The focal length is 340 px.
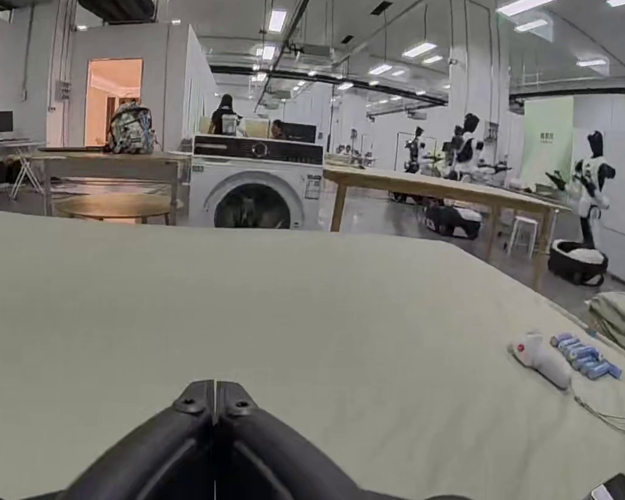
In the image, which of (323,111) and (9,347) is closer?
(9,347)

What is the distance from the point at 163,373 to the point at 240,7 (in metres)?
9.375

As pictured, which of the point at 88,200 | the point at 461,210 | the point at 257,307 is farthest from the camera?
the point at 461,210

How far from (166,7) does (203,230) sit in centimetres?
910.1

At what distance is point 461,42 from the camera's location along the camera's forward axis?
5694 mm

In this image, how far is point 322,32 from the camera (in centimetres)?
797.3

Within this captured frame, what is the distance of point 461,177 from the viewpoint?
4.149 metres

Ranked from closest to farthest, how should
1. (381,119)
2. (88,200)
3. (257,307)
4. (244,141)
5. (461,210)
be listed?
(257,307) → (244,141) → (88,200) → (461,210) → (381,119)

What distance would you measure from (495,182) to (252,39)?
675.0 centimetres

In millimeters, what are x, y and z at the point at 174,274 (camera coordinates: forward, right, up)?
(601, -256, -48)

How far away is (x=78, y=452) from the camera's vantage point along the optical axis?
0.210m

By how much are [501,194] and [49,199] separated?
2.556m

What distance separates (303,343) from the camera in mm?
461

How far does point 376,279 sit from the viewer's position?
2.441ft

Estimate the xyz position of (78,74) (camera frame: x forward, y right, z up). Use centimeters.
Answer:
(476.8, -419.7, 338.0)

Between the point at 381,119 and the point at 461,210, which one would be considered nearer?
the point at 461,210

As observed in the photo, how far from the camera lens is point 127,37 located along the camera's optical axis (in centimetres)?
483.6

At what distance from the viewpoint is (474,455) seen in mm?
296

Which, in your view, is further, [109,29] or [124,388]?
[109,29]

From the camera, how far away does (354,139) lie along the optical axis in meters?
8.035

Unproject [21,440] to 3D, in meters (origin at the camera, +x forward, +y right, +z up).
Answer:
(0.192, -0.238, -0.178)

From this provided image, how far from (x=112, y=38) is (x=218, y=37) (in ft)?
10.891

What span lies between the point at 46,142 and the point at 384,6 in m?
8.910
